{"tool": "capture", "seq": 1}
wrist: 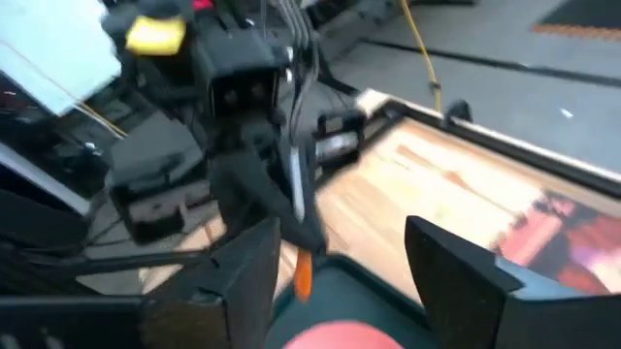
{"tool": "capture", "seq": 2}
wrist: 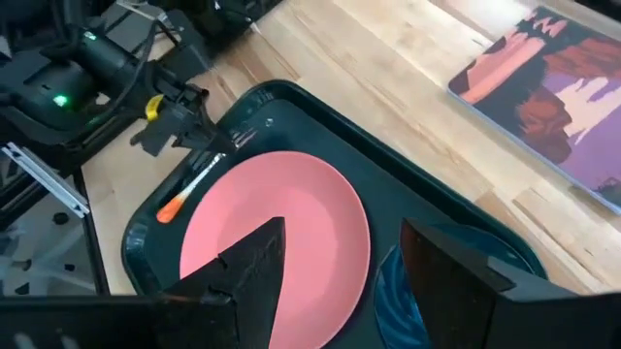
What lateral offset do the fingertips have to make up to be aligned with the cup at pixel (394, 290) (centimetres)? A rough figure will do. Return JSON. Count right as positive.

{"right_cm": 7}

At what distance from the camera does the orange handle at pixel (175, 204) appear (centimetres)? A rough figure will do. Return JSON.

{"answer_cm": 46}

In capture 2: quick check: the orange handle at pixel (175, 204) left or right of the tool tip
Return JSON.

{"answer": "left"}

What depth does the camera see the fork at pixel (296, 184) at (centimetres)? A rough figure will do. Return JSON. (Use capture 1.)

{"answer_cm": 19}

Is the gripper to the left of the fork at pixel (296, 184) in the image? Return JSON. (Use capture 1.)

{"answer": false}

